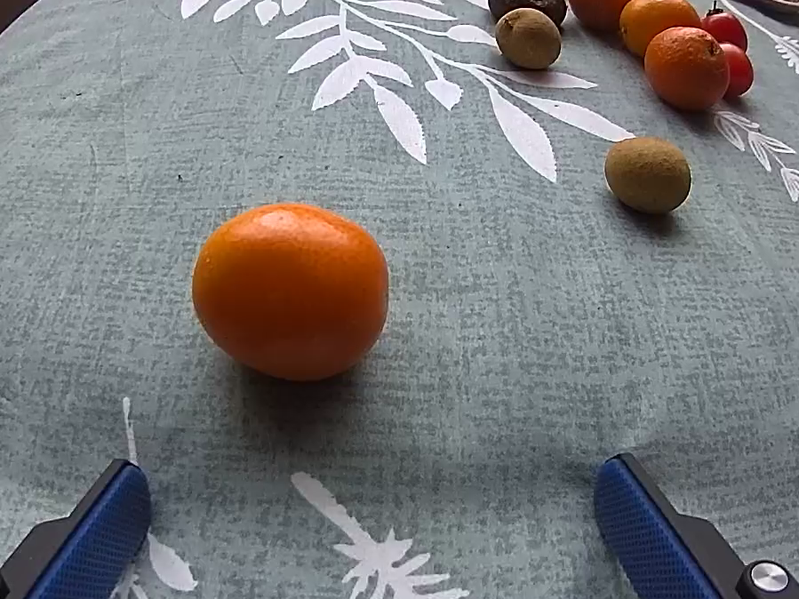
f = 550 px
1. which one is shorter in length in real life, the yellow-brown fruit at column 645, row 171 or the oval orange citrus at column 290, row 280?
The yellow-brown fruit.
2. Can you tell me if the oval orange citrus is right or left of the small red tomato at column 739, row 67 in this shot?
Left.
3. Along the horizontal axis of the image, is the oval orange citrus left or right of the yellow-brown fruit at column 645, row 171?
Left.
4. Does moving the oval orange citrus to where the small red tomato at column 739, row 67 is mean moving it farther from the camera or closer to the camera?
Farther.
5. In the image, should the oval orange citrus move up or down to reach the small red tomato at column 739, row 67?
Up.
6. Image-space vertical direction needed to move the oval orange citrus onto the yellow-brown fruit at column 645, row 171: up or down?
Up.
